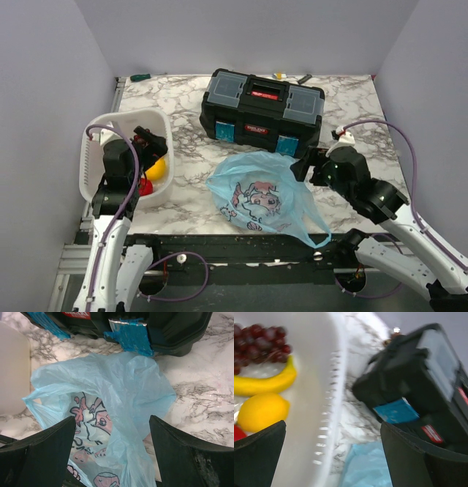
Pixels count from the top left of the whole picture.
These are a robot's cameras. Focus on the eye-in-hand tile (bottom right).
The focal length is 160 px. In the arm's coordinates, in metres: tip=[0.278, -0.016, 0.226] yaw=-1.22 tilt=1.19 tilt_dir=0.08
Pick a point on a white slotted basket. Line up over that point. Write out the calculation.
White slotted basket: at (324, 387)
Where the gripper would land: (278, 434)
Offset right in the image ≈ 0.042 m
Offset up in the image ≈ 0.074 m
Image right, in the arm's axes = (cos(yaw), sin(yaw)) = (cos(-1.22), sin(-1.22)) = (0.344, -0.939)
Image up, in the arm's axes = (-sin(yaw), cos(yaw)) = (0.939, 0.344)
Move = offset right × image right + offset up × image up = 0.042 × (0.344, -0.939) + 0.074 × (0.939, 0.344) = (0.084, -0.014) m
Target = tip + move = (0.278, -0.016) + (0.084, -0.014) = (0.362, -0.030) m
Distance to move = √(0.084² + (-0.014)²) = 0.085 m
Already lined up (within 0.02 m)? 0.085 ≥ 0.02, so no
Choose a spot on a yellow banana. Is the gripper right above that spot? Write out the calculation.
Yellow banana: at (253, 384)
Where the gripper would land: (278, 434)
Offset right in the image ≈ -0.058 m
Offset up in the image ≈ 0.084 m
Image right, in the arm's axes = (cos(yaw), sin(yaw)) = (cos(-1.22), sin(-1.22)) = (0.344, -0.939)
Image up, in the arm's axes = (-sin(yaw), cos(yaw)) = (0.939, 0.344)
Move = offset right × image right + offset up × image up = -0.058 × (0.344, -0.939) + 0.084 × (0.939, 0.344) = (0.059, 0.083) m
Target = tip + move = (0.278, -0.016) + (0.059, 0.083) = (0.337, 0.067) m
Distance to move = √(0.059² + 0.083²) = 0.102 m
Lined up (within 0.02 m)? 0.102 ≥ 0.02, so no
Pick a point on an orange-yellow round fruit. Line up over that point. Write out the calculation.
Orange-yellow round fruit: at (262, 412)
Where the gripper would land: (278, 434)
Offset right in the image ≈ -0.039 m
Offset up in the image ≈ 0.035 m
Image right, in the arm's axes = (cos(yaw), sin(yaw)) = (cos(-1.22), sin(-1.22)) = (0.344, -0.939)
Image up, in the arm's axes = (-sin(yaw), cos(yaw)) = (0.939, 0.344)
Move = offset right × image right + offset up × image up = -0.039 × (0.344, -0.939) + 0.035 × (0.939, 0.344) = (0.019, 0.049) m
Target = tip + move = (0.278, -0.016) + (0.019, 0.049) = (0.297, 0.033) m
Distance to move = √(0.019² + 0.049²) = 0.053 m
Already lined up (within 0.02 m)? 0.053 ≥ 0.02, so no
